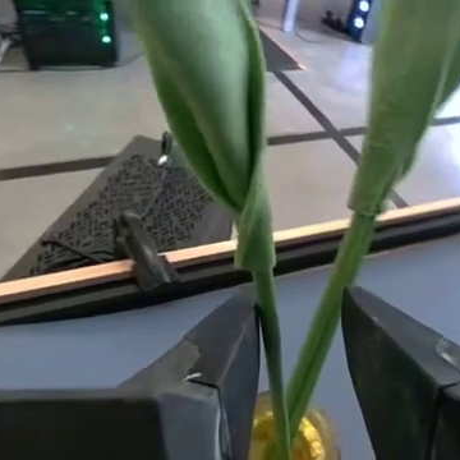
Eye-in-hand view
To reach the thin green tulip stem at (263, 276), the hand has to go left.
